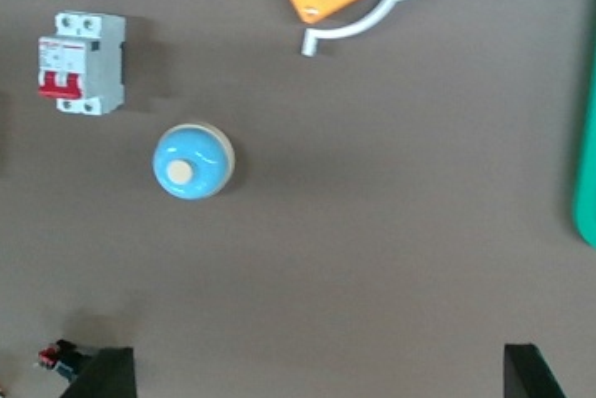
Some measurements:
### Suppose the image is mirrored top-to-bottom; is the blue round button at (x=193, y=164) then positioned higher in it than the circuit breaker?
yes

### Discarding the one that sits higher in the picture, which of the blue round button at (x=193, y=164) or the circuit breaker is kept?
the blue round button

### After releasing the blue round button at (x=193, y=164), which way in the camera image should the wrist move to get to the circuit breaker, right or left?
left

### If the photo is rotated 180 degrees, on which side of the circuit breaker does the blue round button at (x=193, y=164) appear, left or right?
left

